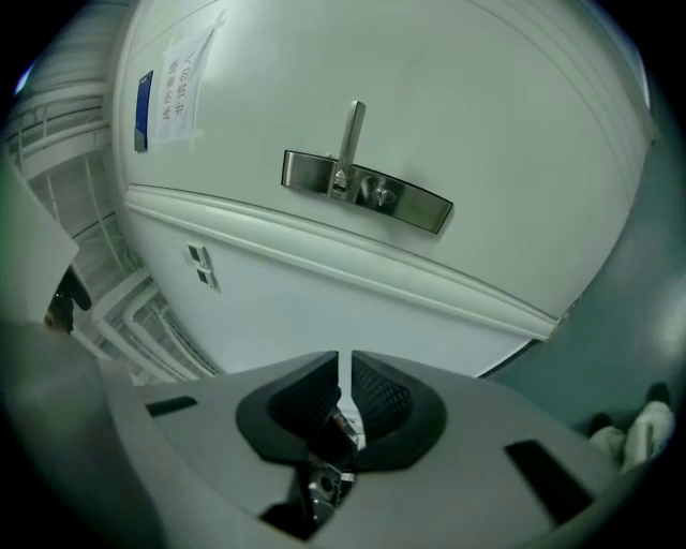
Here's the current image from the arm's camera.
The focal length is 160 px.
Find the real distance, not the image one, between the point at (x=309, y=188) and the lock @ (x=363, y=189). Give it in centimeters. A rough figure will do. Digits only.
10
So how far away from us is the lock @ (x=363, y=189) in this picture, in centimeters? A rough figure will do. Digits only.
26
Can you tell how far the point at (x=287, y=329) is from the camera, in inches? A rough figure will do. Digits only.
23
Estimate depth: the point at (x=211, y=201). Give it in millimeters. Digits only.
329
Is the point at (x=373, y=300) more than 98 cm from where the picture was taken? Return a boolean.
false
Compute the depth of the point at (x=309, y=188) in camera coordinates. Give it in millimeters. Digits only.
278
